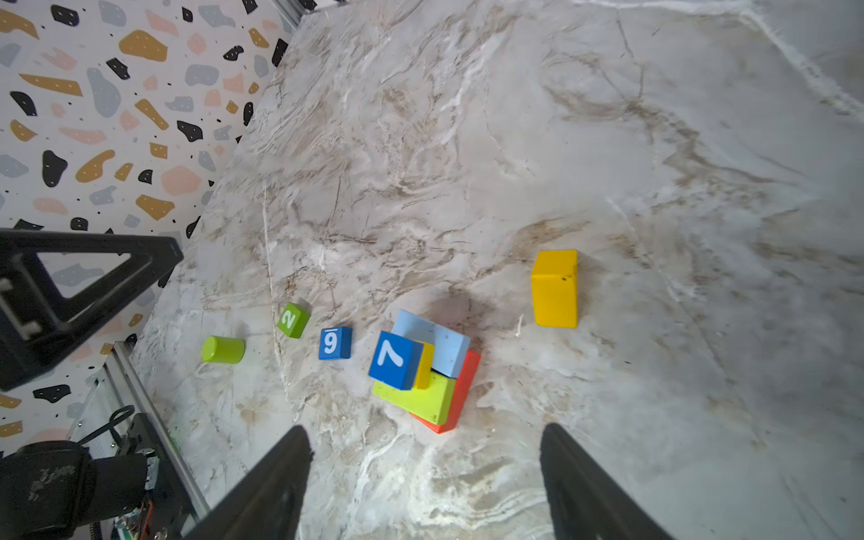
Suppose I flip the picture like a mirror. Where does the blue cube near (397, 351) land relative to the yellow cube near (553, 274): right or left? Return JSON. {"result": "right"}
Loading items starting from the right side of the image, is the blue cube near (397, 351) loaded after or before the yellow cube near (553, 274)? Return JSON. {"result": "after"}
